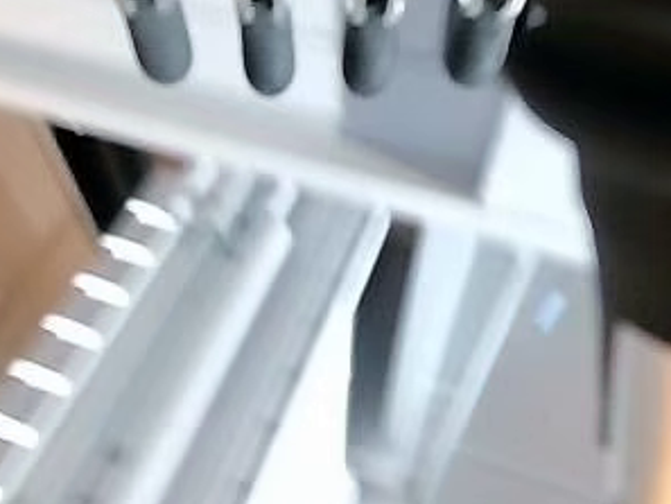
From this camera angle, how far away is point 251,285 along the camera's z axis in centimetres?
40.9

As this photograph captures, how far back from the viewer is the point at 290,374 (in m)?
0.37

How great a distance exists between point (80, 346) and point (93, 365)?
1.8cm

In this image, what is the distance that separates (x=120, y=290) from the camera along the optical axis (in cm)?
42.6

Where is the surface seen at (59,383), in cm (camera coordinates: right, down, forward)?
(-15.2, 7.2, 38.7)

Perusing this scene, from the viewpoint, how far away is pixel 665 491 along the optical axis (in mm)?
87

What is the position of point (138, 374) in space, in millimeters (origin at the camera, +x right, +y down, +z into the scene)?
(-106, 66, 379)

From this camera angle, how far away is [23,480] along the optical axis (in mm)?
348

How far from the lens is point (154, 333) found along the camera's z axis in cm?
39.8

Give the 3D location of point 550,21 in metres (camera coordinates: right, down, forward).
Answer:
(0.020, -0.021, 0.066)

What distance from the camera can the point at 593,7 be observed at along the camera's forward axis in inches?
2.34

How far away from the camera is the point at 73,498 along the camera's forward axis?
13.17 inches

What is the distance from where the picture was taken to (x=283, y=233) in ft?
1.42

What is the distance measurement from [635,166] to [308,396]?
32.1cm
